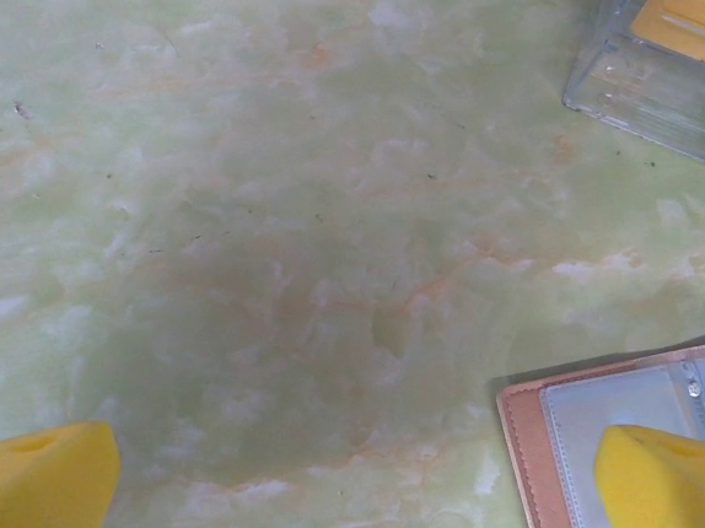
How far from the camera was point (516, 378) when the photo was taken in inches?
7.56

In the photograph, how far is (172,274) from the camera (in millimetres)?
193

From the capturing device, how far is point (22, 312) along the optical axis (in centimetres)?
18.4

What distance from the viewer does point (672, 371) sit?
19.5cm

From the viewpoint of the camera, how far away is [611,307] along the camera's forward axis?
20.4 centimetres

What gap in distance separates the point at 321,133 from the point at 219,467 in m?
0.14

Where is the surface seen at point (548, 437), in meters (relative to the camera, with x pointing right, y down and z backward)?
(0.076, 0.067, -0.185)

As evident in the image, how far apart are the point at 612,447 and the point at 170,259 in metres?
0.17

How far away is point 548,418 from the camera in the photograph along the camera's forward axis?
0.19 m

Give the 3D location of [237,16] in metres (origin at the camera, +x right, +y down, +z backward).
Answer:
(-0.055, -0.119, -0.231)

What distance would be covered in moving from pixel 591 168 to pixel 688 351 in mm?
89

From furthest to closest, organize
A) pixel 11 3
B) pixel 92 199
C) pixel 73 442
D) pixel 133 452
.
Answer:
1. pixel 11 3
2. pixel 92 199
3. pixel 133 452
4. pixel 73 442

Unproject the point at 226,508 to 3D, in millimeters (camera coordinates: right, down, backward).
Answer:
(-45, 87, -170)

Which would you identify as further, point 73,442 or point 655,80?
point 655,80

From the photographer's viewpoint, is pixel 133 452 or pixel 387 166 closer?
pixel 133 452

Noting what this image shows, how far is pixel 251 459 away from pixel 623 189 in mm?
198

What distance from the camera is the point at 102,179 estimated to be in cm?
20.2

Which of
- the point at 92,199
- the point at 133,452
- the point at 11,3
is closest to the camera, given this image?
the point at 133,452

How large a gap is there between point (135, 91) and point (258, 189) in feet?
0.24

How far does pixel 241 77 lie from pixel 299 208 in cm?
7.0

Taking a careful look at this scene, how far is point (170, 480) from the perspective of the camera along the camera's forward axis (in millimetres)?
171

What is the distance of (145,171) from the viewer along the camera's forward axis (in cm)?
20.5

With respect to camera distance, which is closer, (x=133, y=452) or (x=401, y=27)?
(x=133, y=452)
